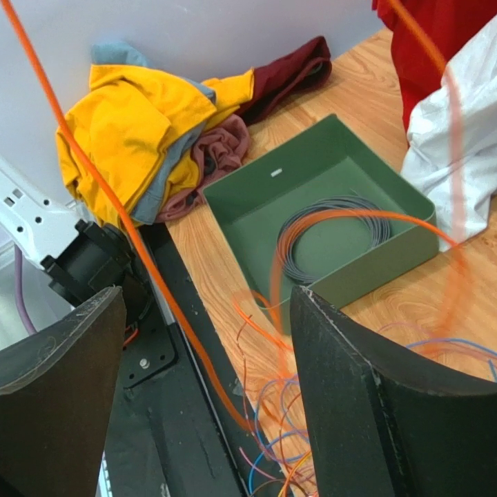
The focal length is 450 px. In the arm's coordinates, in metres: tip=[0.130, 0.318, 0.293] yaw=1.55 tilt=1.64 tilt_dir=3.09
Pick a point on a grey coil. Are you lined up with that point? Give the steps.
Grey coil: pixel (346, 201)
Going straight down, the gripper lands: below the image
Offset right in the image ≈ 0.059 m
Offset up in the image ≈ 0.302 m
Image right, in the arm's axes = (cos(yaw), sin(yaw)) = (cos(1.55), sin(1.55)) = (0.021, 1.000)
Image up, in the arm's axes = (-sin(yaw), cos(yaw)) = (-1.000, 0.021)
Move = offset right × image right + offset up × image up = 0.059 × (0.021, 1.000) + 0.302 × (-1.000, 0.021) = (-0.301, 0.065) m
Target = tip + move = (0.130, 0.318) + (-0.301, 0.065) = (-0.171, 0.383) m
Distance to move = √((-0.301)² + 0.065²) = 0.308 m
Lined up (within 0.02 m)? 0.308 ≥ 0.02, so no
